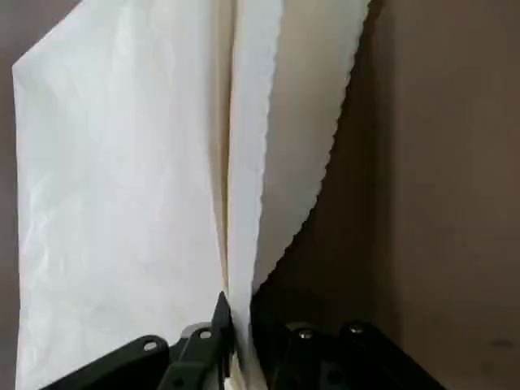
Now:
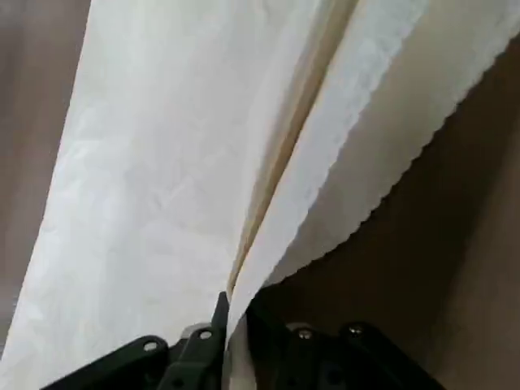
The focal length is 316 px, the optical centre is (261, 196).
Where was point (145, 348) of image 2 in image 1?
on the gripper
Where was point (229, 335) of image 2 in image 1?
moved
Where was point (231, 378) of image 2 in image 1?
moved
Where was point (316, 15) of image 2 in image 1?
out of view
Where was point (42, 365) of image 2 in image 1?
out of view
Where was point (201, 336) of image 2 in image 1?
on the gripper
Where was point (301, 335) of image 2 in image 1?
on the gripper
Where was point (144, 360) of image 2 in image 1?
on the gripper
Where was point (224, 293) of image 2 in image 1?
moved
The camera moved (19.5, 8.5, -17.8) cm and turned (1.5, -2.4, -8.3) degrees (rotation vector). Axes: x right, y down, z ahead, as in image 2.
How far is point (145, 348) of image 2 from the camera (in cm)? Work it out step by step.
Match in image 1: it moves with the camera, so can't triangulate
Depth by eye ≈ 10.2 cm
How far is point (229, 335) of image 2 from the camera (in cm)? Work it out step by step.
Match in image 1: it moved, so can't triangulate
Depth by eye ≈ 11.6 cm
